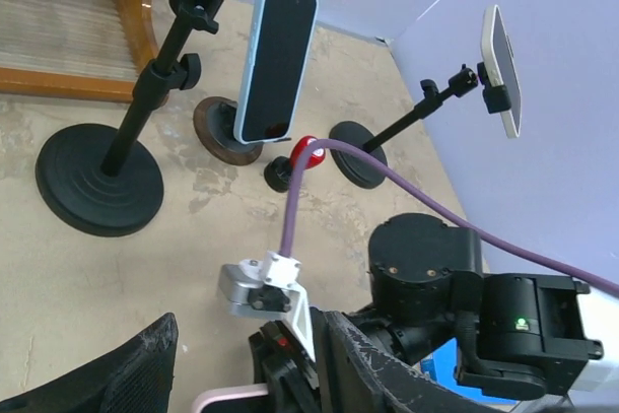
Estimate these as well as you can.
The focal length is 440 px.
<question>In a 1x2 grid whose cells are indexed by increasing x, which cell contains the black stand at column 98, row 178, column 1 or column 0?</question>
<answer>column 0</answer>
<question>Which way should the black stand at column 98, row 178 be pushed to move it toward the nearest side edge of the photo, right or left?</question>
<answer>left</answer>
